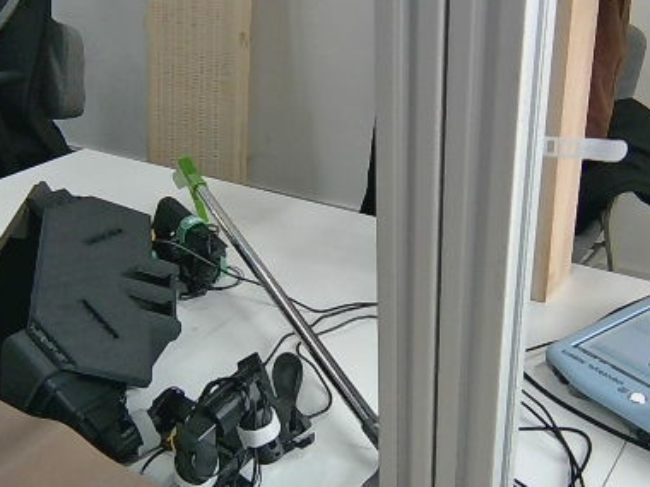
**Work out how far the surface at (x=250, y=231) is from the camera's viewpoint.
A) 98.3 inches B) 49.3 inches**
B)

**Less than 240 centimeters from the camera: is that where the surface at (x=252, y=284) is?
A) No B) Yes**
B)

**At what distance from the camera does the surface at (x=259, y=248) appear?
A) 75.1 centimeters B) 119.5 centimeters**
B)

